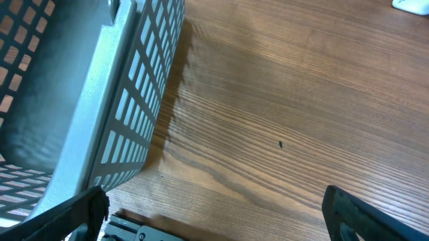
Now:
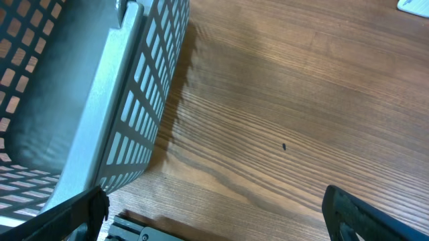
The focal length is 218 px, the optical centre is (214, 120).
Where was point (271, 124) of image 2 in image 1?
[267, 121]
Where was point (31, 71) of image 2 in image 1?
[24, 69]
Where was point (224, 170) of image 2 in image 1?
[220, 168]
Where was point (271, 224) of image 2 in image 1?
[268, 221]
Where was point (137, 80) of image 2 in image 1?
[131, 78]
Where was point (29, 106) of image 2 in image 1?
[23, 104]
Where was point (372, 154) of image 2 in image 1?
[367, 151]
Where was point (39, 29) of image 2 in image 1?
[32, 27]
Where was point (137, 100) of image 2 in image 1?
[131, 98]
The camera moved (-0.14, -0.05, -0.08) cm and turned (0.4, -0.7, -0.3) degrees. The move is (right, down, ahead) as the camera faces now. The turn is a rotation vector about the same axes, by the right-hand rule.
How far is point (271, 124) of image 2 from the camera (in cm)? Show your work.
In image 1: (267, 121)
Lens distortion: small
Corrected for the turn = (267, 121) rotated by (-0.4, 0.7, 0.3) degrees = (270, 123)
Shift in x = 270 − 271 = -1 px, too small to triangulate
Depth ≈ 40.2 cm
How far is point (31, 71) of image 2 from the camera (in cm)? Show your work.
In image 1: (24, 69)
Lens distortion: small
Corrected for the turn = (24, 69) rotated by (-0.4, 0.7, 0.3) degrees = (29, 70)
Shift in x = 29 − 31 = -2 px, too small to triangulate
Depth ≈ 36.5 cm
